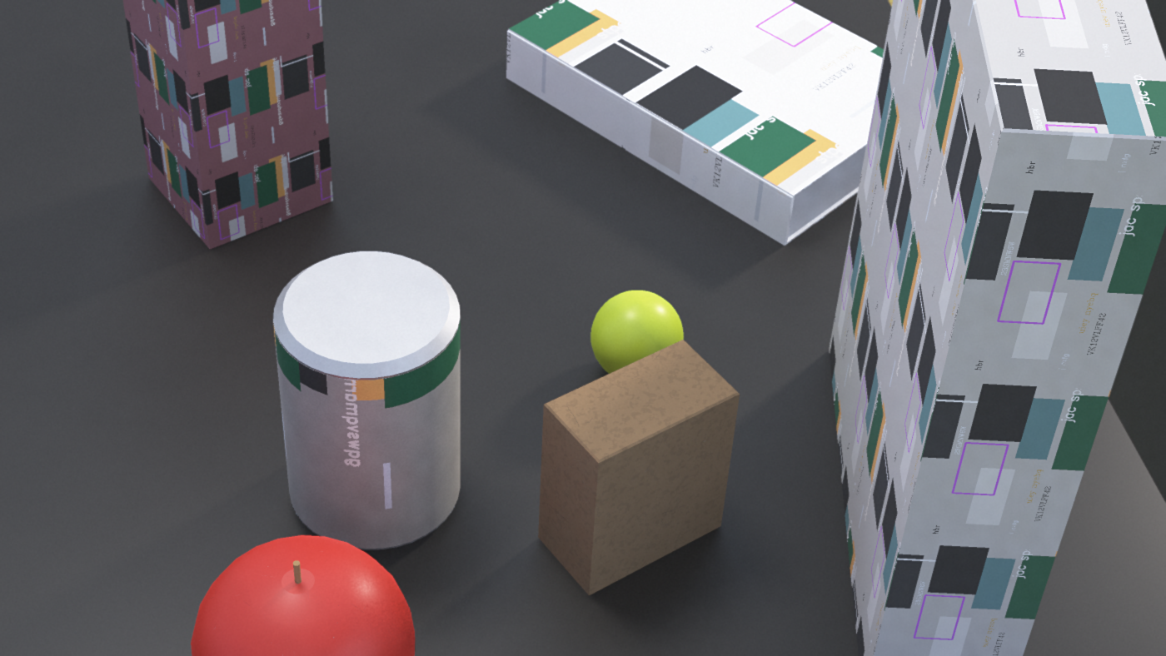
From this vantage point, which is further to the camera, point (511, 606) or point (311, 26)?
point (311, 26)

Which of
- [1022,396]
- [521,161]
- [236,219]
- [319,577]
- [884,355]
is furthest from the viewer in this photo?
[521,161]

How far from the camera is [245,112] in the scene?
0.90 m

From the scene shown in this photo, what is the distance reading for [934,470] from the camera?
0.66 meters

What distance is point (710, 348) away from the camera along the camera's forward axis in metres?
0.90

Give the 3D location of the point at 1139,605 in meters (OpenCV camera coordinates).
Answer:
(0.235, 0.117, 0.798)

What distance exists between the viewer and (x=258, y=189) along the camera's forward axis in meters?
0.93

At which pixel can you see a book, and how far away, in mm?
(714, 96), 995 mm

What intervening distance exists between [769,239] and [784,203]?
0.03 metres

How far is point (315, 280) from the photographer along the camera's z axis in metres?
0.76

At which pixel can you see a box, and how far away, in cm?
[635,464], 74.9 cm

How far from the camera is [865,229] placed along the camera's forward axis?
0.81 meters

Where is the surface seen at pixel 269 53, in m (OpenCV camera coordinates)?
(-0.147, -0.129, 0.886)

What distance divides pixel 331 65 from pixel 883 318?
42.4 cm

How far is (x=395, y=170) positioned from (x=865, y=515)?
345 millimetres

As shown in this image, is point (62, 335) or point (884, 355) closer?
point (884, 355)

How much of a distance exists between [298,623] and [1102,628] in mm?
338

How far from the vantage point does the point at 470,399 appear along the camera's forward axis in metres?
0.87

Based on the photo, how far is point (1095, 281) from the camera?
60.0 cm
